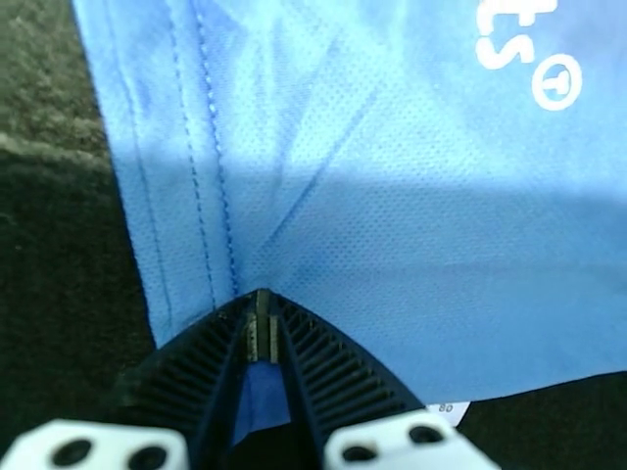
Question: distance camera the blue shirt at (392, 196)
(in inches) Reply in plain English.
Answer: Around 5.2 inches.

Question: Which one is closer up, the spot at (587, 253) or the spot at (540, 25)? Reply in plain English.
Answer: The spot at (540, 25), I think.

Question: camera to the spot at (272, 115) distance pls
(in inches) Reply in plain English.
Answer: Roughly 4.7 inches.

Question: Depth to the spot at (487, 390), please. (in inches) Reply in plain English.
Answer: About 6.1 inches.

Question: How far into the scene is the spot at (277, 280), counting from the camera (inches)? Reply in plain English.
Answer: Approximately 5.2 inches.

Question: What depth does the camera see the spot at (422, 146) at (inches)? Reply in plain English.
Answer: Maybe 5.1 inches.

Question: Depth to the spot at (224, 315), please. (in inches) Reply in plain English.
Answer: About 4.6 inches.

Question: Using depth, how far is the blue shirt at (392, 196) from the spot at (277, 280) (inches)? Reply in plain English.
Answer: I'd say 1.7 inches.

